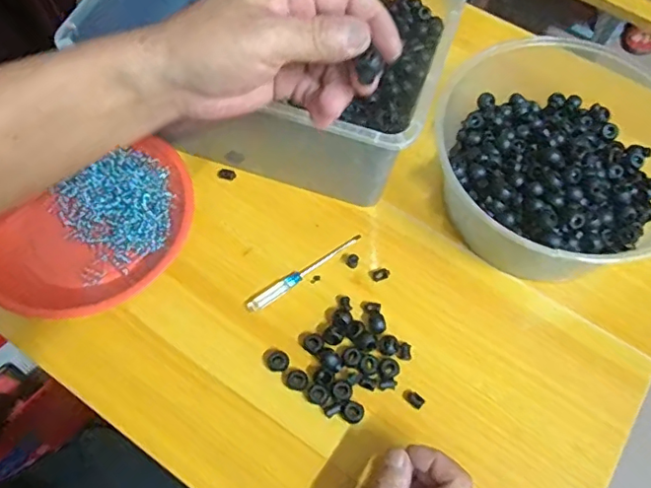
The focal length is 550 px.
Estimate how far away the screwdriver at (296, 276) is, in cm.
50.9
